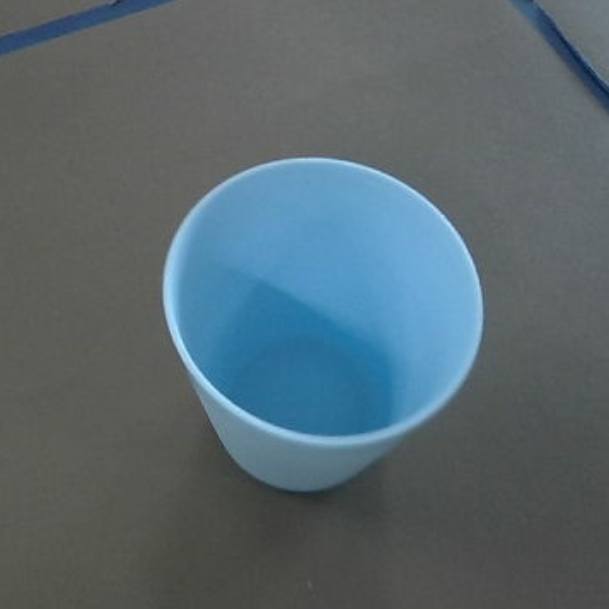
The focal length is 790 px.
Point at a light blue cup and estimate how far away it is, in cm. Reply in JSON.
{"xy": [323, 289], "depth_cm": 24.1}
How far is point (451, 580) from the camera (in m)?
0.251
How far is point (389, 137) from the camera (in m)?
0.325
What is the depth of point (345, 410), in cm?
25.9
